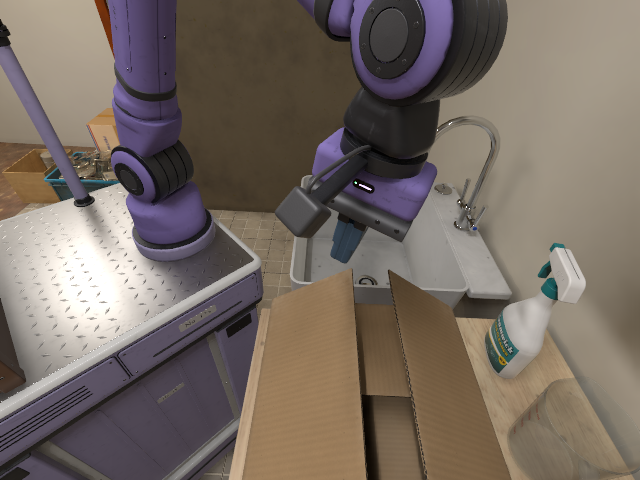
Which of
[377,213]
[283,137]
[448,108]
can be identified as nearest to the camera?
[377,213]

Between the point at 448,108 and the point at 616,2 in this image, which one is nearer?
the point at 616,2

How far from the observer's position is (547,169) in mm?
764

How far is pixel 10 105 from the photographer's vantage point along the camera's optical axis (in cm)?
287.5

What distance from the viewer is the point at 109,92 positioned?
2779 millimetres

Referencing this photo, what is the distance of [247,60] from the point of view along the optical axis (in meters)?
1.767

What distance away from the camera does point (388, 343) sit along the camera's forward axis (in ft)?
1.705

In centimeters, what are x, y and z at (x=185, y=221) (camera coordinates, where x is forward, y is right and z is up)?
(72.5, -30.8, 4.2)

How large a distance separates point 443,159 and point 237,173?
1414mm

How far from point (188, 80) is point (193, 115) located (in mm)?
204

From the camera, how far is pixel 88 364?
56.3 centimetres

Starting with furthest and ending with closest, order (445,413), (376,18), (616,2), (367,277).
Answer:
(367,277) > (616,2) > (445,413) > (376,18)

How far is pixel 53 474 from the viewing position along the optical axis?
644mm

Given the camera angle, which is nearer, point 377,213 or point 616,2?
point 377,213

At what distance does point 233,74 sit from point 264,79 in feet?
0.582

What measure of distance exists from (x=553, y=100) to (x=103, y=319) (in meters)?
1.107

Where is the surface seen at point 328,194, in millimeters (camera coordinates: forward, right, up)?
(207, 6, 30)

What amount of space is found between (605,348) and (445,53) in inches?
27.49

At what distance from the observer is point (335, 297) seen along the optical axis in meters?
0.487

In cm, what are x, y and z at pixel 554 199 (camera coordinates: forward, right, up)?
(73.6, 54.6, 9.4)

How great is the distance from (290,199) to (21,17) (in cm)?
360.4

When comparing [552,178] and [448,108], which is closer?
[552,178]

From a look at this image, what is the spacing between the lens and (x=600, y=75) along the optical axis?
0.631m
